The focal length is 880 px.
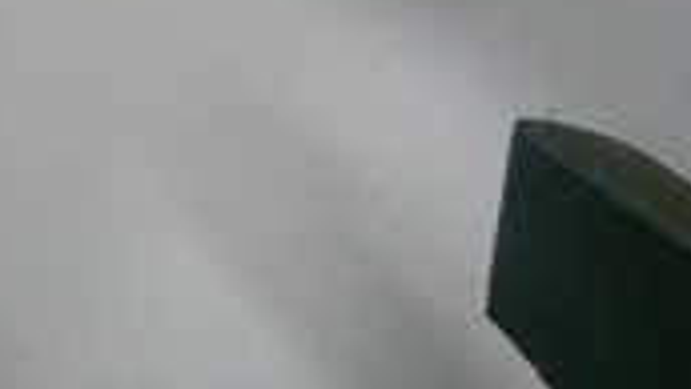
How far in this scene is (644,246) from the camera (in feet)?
0.28

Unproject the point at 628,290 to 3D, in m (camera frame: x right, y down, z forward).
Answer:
(0.025, 0.009, 0.088)

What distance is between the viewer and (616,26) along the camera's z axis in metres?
0.16

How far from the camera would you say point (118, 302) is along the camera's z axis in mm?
151

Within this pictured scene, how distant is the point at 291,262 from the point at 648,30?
72 millimetres

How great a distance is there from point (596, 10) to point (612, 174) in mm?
78

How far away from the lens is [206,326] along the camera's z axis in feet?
0.48

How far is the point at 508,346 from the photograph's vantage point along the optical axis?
142 mm

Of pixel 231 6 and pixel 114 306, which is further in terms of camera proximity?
pixel 231 6

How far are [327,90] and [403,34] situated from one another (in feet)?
0.06

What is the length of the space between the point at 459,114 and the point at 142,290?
0.06 m

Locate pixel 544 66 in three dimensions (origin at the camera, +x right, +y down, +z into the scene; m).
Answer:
(0.033, -0.022, 0.161)

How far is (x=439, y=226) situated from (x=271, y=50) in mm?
47

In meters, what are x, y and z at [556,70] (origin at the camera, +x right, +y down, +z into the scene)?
(0.035, -0.021, 0.160)

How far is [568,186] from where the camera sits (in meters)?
0.10

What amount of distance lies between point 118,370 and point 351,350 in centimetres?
4.0

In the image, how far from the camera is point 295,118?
16.2 centimetres

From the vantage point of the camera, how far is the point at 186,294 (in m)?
0.15

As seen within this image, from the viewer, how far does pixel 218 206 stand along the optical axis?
0.513 ft
